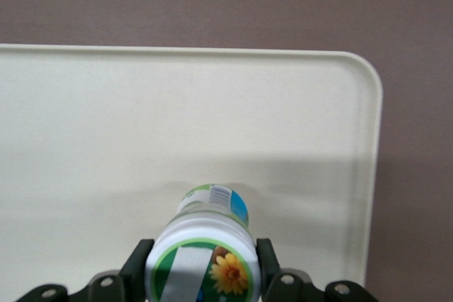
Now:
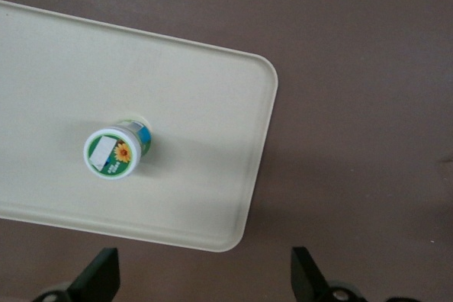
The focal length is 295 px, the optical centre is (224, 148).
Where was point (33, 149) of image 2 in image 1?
[29, 247]
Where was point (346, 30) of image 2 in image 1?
out of view
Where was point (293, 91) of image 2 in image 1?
[403, 97]
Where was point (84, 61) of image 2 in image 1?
[82, 108]
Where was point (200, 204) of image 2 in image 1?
hidden
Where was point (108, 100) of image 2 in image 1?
[125, 159]
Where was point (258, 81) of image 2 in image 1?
[346, 93]
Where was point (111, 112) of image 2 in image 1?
[131, 176]
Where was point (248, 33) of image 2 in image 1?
[319, 22]
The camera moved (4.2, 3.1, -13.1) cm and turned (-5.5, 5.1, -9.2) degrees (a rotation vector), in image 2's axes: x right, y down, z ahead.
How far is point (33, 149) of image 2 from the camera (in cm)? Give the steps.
In image 1: (29, 247)
Lens distortion: small
Corrected for the turn = (29, 247) rotated by (5.5, -5.1, 9.2) degrees = (-18, 186)
Shift in x = -18 - 33 = -51 px
Pixels from centre = -18 - 224 = -242 px
Depth = (focal length · move right - pixels from centre · move ahead) / shift = (295 · 4.2 - (-242) · (-13.1)) / (-51) = (1239 - 3170.2) / (-51) = -1931.2 / (-51) = 37.9 cm
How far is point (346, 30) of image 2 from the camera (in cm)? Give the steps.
In image 1: out of view, so can't triangulate
Depth ≈ 36.1 cm
